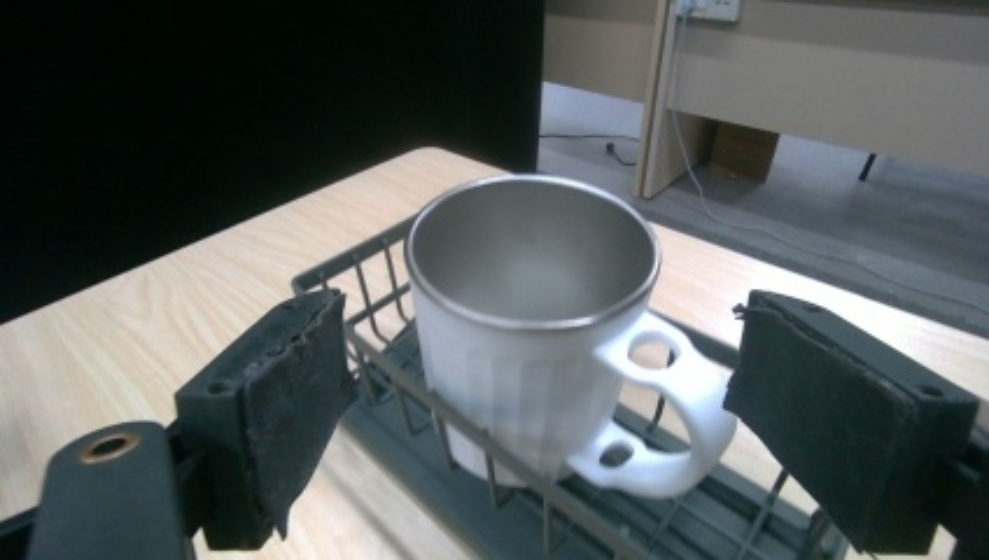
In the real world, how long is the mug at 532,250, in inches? 5.1 inches
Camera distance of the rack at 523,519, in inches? 9.1 inches
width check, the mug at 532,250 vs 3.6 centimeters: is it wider yep
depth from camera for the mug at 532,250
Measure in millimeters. 218 millimeters
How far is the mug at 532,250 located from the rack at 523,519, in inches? 4.8 inches
